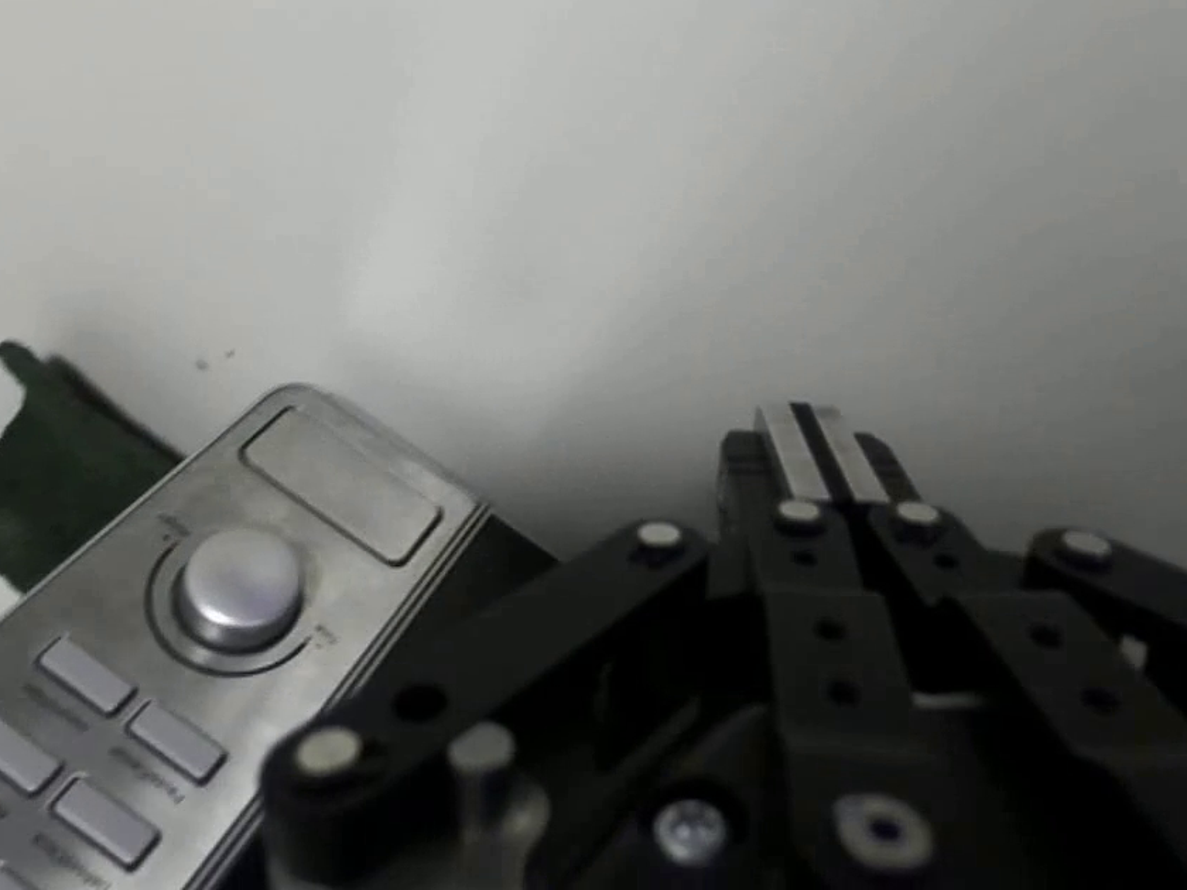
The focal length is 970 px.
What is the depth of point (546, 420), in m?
0.302
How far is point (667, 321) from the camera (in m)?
0.264
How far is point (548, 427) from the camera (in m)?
0.303
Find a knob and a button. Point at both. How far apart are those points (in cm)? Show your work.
Knob: at (243, 570), depth ≈ 25.3 cm
Button: at (92, 814), depth ≈ 21.4 cm
Gap in the image plane ≈ 5.1 cm
Depth gap = 25.3 - 21.4 = 3.9 cm
Distance = √(gap in the image plane² + depth gap²) = √(5.1² + 3.9²) = 6.4 cm
